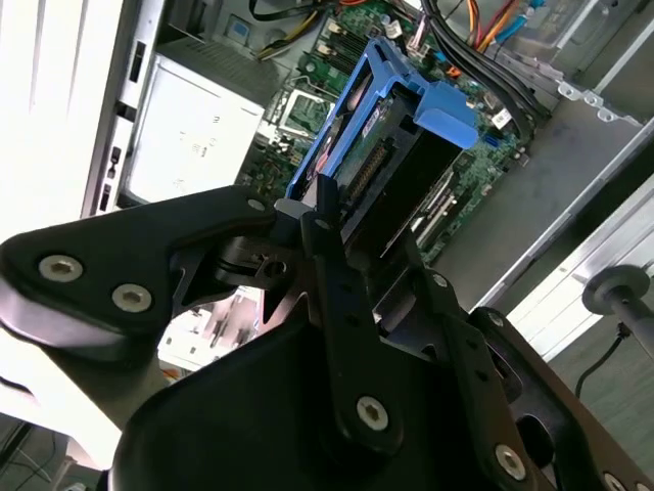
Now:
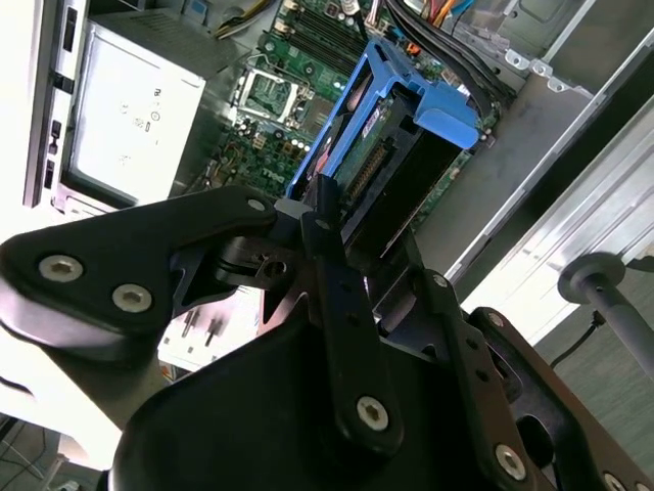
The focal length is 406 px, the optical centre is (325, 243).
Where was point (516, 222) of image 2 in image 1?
[562, 244]
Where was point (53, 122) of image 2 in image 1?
[113, 148]
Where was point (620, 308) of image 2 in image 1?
[647, 321]
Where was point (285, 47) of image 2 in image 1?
[325, 68]
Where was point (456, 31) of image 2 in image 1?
[497, 55]
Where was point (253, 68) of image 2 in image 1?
[294, 88]
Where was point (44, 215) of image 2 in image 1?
hidden
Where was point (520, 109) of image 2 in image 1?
[555, 129]
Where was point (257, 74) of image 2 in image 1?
[298, 94]
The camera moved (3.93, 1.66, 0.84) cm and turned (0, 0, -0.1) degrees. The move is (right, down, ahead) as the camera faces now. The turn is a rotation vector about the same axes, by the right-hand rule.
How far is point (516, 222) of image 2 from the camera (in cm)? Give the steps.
In image 1: (562, 244)
Lens distortion: small
With the camera's turn undone = (562, 244) rotated by (0, 0, 0.1) degrees = (562, 244)
Shift in x = 562 - 516 = 46 px
Pixels from centre = 562 - 325 = 237 px
Depth = (focal length * move right - pixels from centre * move ahead) / shift = (406 * 3.93 - 237 * 0.84) / 46 = (1595.58 - 199.08) / 46 = 1396.5 / 46 = 30.4 cm
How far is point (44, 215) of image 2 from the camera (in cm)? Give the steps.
In image 1: hidden, so can't triangulate
Estimated depth ~ 33.1 cm
